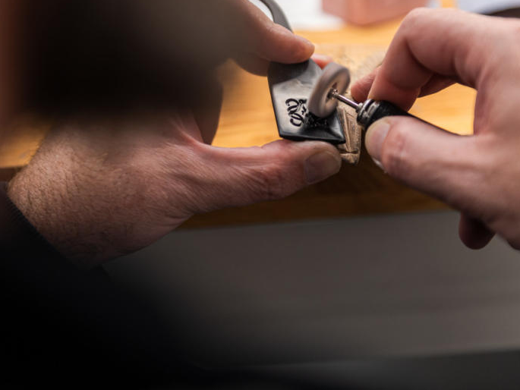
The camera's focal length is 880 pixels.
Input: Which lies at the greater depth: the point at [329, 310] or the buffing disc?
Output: point at [329, 310]
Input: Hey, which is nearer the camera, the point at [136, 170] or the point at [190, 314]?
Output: point at [136, 170]
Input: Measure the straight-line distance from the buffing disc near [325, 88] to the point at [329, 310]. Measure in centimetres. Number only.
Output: 24.7
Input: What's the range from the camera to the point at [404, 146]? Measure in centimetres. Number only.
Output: 32.2
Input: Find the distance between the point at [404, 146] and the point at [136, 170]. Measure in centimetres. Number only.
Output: 11.4
